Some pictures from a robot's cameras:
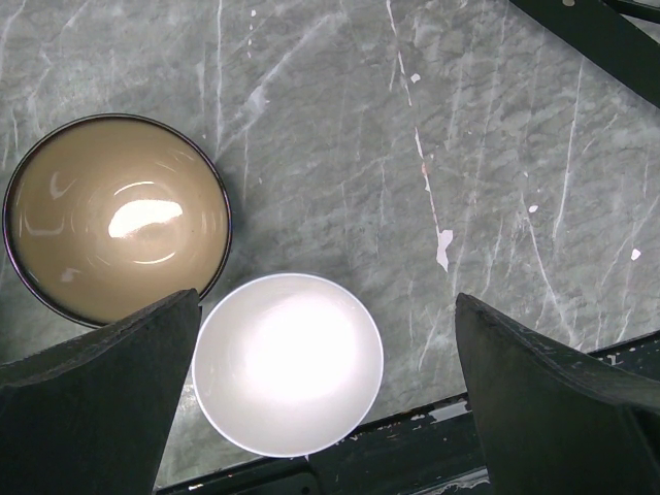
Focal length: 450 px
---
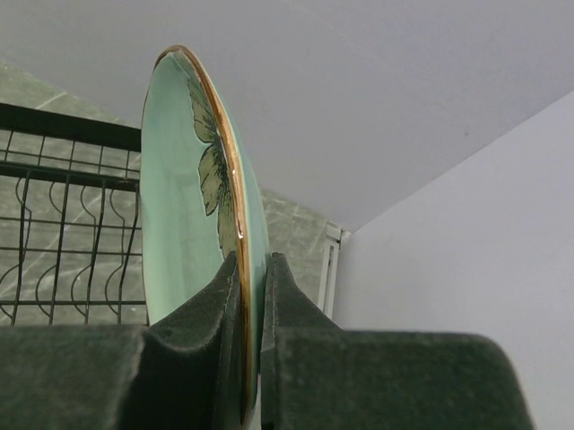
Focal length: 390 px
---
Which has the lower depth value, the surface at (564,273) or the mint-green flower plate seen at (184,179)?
mint-green flower plate seen at (184,179)
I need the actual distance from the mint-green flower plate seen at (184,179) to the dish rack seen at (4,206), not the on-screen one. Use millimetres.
371
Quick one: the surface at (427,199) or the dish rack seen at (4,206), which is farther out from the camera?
surface at (427,199)
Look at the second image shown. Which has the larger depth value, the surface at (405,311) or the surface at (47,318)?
surface at (405,311)
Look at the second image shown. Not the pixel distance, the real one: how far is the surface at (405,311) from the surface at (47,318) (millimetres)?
446
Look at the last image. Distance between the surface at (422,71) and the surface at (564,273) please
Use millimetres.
261
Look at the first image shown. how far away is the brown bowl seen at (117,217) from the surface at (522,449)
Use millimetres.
286
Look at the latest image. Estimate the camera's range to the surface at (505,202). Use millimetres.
464
